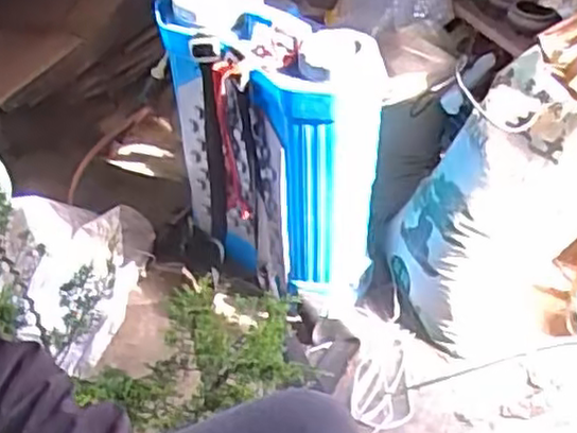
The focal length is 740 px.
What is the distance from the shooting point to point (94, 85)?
1.473 m

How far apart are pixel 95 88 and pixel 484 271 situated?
838 mm

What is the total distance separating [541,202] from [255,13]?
51.4 centimetres

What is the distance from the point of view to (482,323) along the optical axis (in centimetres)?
113.1

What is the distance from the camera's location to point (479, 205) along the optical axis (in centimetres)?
110.7

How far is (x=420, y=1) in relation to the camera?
130.9cm

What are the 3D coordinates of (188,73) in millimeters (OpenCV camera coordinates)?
(-142, -203, 1056)

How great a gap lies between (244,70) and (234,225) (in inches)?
13.97

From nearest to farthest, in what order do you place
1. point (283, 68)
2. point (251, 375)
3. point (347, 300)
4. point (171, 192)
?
point (251, 375)
point (283, 68)
point (347, 300)
point (171, 192)

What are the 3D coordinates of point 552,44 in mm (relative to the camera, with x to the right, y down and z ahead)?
(421, -275, 1175)

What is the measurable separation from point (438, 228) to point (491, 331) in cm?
18.0

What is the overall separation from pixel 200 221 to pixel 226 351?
17.51 inches

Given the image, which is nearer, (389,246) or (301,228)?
(301,228)

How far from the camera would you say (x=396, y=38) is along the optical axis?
131.7 centimetres

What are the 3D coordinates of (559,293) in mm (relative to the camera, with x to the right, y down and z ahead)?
(464, 132, 1252)

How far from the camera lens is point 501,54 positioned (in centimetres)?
127.7

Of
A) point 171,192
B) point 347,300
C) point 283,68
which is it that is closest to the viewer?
point 283,68

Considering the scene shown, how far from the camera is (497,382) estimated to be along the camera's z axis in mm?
1119

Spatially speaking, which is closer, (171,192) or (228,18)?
(228,18)

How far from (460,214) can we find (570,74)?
28.3cm

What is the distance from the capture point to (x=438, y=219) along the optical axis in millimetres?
1139

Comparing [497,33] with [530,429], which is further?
[497,33]

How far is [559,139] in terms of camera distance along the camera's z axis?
3.488 ft
